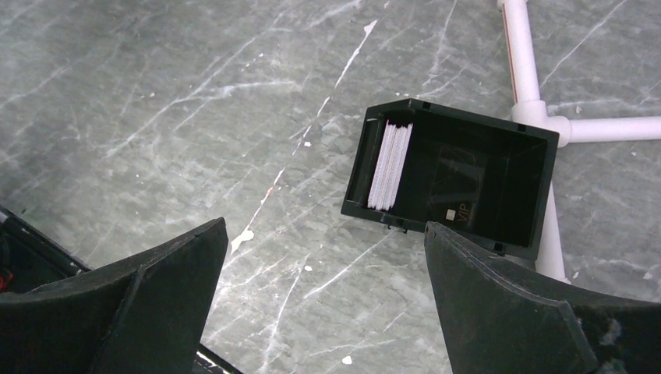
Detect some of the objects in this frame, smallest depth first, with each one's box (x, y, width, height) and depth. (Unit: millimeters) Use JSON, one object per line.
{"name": "white plastic pipe", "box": [536, 185, 34, 99], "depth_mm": 338}
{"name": "white plastic pipe", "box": [569, 117, 92, 26], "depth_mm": 356}
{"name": "white plastic pipe", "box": [497, 0, 43, 104], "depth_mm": 367}
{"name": "black plastic box", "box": [341, 99, 218, 160], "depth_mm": 378}

